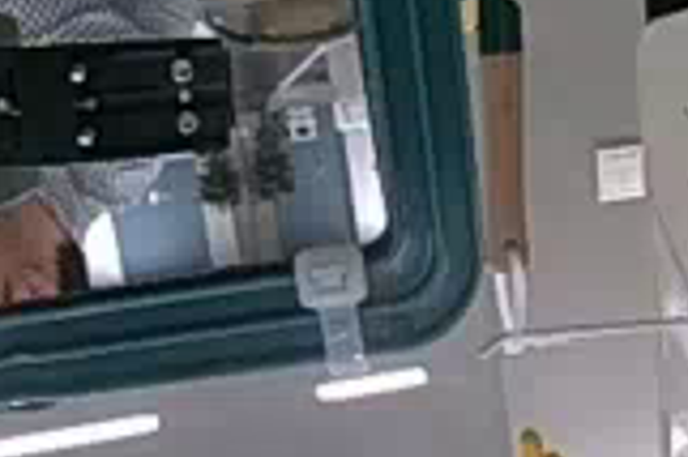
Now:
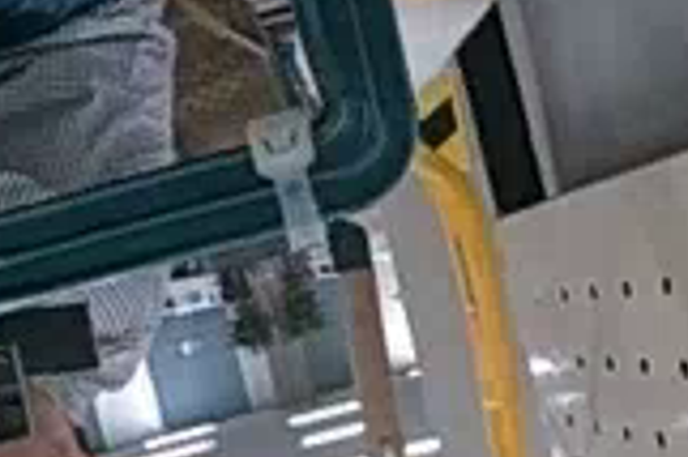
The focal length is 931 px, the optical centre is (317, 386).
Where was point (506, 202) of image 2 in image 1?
[658, 6]
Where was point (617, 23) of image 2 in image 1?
out of view
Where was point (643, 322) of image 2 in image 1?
out of view
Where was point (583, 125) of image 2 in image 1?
out of view
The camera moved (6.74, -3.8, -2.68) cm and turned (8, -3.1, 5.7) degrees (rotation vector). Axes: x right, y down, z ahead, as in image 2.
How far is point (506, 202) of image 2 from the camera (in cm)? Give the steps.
Same point in image 1: (658, 6)
Lens distortion: small
Corrected for the turn = (658, 6) rotated by (-8, 3.1, -5.7) degrees = (666, 111)
Disparity in x = 666 - 506 = 160 px
Pixels from centre = 666 - 317 = 349 px
Depth = (focal length * move right - pixels from centre * move ahead) / disparity = (931 * 6.74 - 349 * (-2.68)) / 160 = (6274.94 - (-935.32)) / 160 = 7210.26 / 160 = 45.1 cm
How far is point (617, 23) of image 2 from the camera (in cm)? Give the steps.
Same point in image 1: out of view, so can't triangulate
Depth: about 35.1 cm
